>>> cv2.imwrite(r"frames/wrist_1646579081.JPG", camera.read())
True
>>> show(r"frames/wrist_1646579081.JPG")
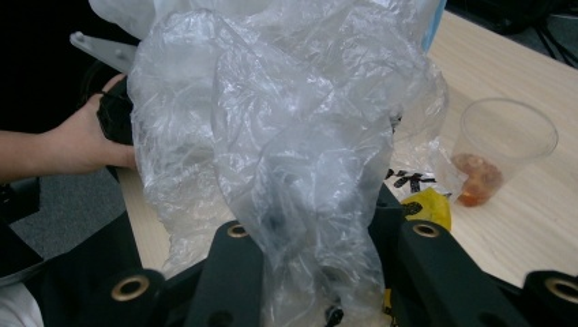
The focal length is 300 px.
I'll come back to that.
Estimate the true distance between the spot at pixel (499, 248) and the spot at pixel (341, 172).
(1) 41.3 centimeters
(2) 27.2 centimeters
2
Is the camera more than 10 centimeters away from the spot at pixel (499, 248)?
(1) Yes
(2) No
1
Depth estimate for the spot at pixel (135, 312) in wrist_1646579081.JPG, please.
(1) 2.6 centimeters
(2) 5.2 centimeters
2
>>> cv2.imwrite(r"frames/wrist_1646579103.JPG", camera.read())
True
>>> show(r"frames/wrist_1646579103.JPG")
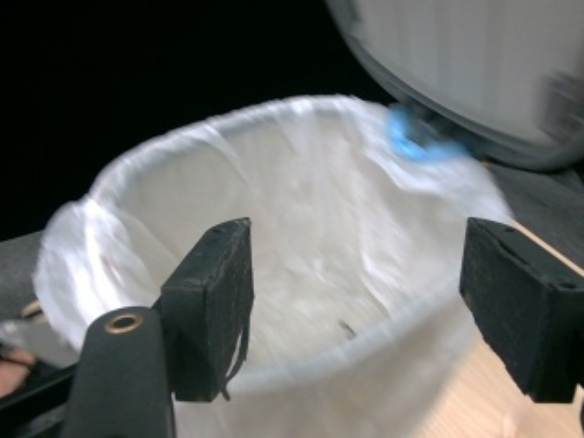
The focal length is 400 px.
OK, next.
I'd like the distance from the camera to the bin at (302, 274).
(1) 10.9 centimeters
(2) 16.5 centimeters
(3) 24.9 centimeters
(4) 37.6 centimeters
4
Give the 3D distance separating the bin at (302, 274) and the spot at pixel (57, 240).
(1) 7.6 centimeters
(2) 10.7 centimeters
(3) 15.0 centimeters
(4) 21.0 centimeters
4
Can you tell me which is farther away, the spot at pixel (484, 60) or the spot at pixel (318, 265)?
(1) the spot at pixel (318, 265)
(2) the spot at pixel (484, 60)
1
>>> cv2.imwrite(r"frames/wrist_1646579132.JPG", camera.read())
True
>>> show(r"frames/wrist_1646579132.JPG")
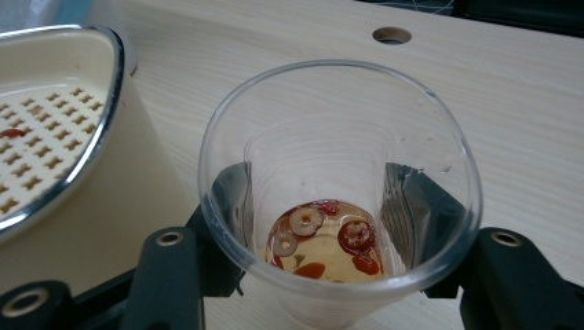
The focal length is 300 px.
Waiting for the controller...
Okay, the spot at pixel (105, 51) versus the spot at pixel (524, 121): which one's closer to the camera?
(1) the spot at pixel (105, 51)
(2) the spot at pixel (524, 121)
1
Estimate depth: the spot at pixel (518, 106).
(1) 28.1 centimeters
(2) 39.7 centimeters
1
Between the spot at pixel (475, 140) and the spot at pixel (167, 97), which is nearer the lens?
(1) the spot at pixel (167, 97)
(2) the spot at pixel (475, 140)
2
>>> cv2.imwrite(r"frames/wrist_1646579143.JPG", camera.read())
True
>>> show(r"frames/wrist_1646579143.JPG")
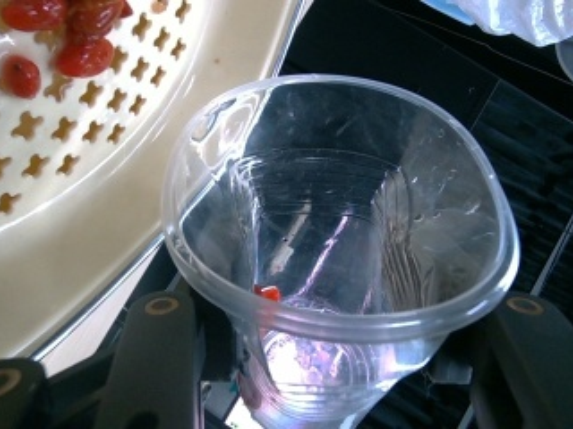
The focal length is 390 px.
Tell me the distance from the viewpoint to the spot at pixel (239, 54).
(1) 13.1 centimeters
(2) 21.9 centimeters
1
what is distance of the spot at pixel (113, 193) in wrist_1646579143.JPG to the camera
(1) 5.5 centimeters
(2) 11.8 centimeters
2
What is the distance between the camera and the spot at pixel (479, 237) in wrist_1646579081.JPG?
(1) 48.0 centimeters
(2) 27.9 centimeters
2
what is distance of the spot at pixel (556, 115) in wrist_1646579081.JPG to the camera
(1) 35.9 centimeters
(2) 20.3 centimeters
1
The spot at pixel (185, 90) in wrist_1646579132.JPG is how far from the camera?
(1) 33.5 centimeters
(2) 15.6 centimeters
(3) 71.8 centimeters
1
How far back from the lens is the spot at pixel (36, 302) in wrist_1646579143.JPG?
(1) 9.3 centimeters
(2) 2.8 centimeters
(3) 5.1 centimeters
1
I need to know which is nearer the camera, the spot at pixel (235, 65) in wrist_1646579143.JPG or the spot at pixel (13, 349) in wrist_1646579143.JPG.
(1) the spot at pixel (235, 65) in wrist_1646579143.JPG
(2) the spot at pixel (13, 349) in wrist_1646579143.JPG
2
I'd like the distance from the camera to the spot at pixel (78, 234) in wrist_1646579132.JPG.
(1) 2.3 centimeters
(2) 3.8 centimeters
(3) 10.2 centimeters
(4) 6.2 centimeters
3
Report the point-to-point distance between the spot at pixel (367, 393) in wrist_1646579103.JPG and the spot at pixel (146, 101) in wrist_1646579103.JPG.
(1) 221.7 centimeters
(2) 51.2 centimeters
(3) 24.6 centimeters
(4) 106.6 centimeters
4
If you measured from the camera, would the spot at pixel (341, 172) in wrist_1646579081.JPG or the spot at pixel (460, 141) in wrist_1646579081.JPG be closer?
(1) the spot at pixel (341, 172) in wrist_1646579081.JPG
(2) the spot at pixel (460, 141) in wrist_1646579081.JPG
1
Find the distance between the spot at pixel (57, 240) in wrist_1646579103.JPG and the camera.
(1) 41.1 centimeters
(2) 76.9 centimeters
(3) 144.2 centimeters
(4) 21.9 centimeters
4
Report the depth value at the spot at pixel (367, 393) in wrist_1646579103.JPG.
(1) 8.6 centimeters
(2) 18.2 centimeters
2
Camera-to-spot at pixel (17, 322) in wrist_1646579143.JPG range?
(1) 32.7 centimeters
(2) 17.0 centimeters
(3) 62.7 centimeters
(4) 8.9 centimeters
4
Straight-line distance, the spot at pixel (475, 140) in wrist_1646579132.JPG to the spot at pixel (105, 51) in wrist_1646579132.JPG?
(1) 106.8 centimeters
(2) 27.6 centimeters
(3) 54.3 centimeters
2
